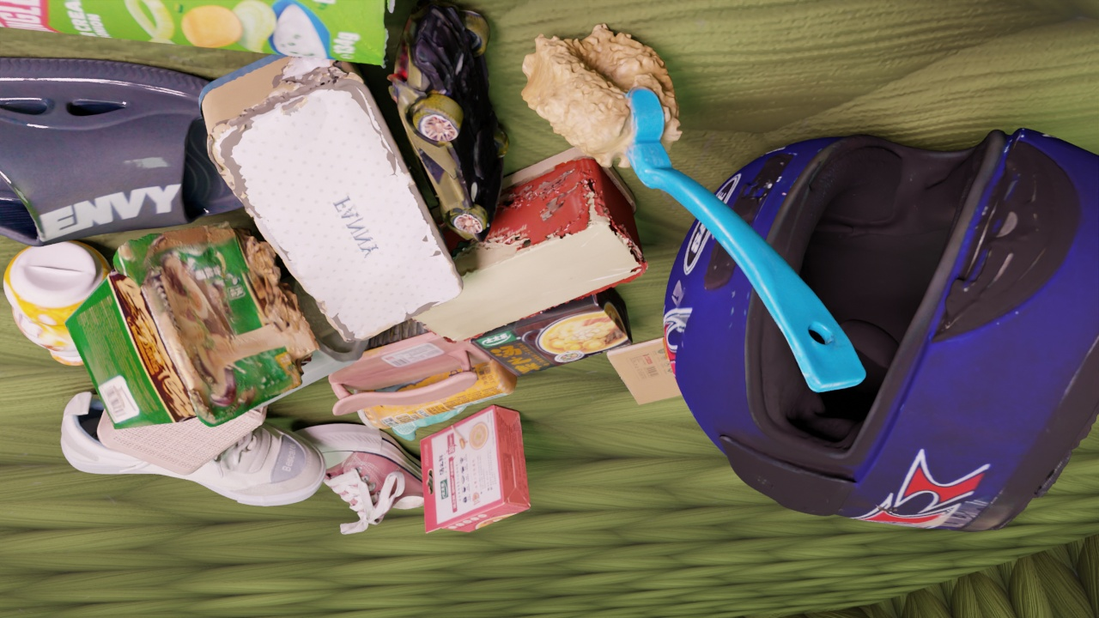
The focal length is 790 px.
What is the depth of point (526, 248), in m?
0.510
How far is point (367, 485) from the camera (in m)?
0.872
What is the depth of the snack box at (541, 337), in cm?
66.1
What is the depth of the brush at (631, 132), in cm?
36.7
